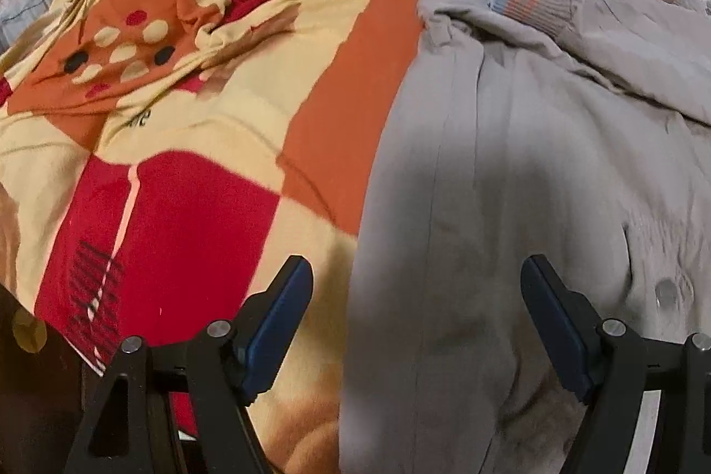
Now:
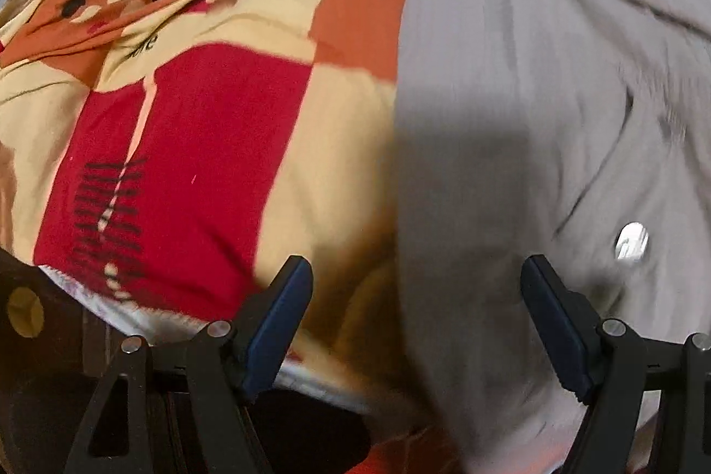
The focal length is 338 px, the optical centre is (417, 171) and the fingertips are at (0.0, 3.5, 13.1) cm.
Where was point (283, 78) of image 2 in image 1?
[249, 209]
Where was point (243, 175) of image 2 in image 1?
[209, 306]
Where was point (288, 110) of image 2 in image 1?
[251, 248]
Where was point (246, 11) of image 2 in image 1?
[225, 110]
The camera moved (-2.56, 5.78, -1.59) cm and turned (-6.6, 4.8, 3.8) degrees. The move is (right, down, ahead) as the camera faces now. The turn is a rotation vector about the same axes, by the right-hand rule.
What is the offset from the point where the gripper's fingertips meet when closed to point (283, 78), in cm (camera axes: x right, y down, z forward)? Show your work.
Same point in image 1: (249, 209)
Lens distortion: too large to triangulate
Depth ≈ 17.1 cm
Right of the camera ≈ -7.4 cm
Down from the camera ≈ -5.1 cm
Offset = (right, down, depth) − fingertips = (-7.4, -5.1, 17.1) − (0.0, 3.5, 13.1) = (-7.4, -8.6, 4.0) cm
Between the fingers? no
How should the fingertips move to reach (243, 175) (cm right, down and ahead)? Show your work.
Same point in image 1: (209, 306)
Lens distortion: too large to triangulate
Depth ≈ 14.4 cm
Right of the camera ≈ -8.2 cm
Down from the camera ≈ 0.2 cm
Offset = (right, down, depth) − fingertips = (-8.2, 0.2, 14.4) − (0.0, 3.5, 13.1) = (-8.2, -3.3, 1.3) cm
Between the fingers? no
